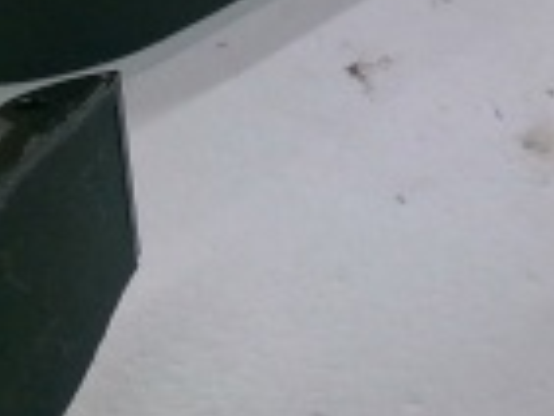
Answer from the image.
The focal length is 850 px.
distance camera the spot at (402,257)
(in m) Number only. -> 0.187
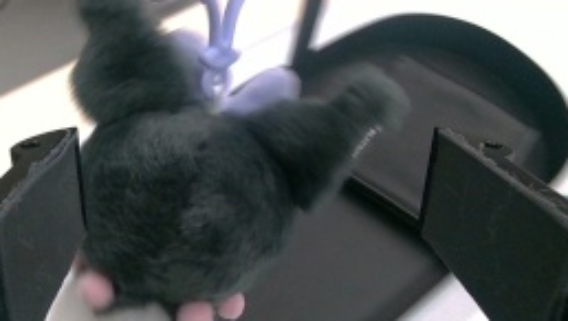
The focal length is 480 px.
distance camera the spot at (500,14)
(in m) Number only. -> 0.443
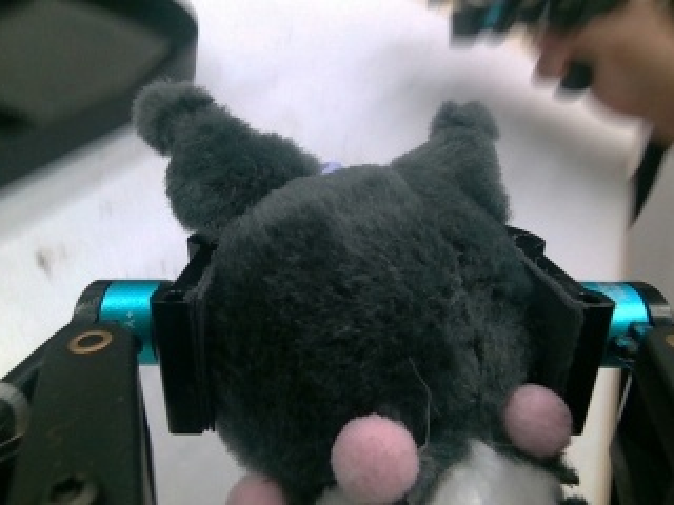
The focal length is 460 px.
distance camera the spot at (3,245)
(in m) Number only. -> 0.198
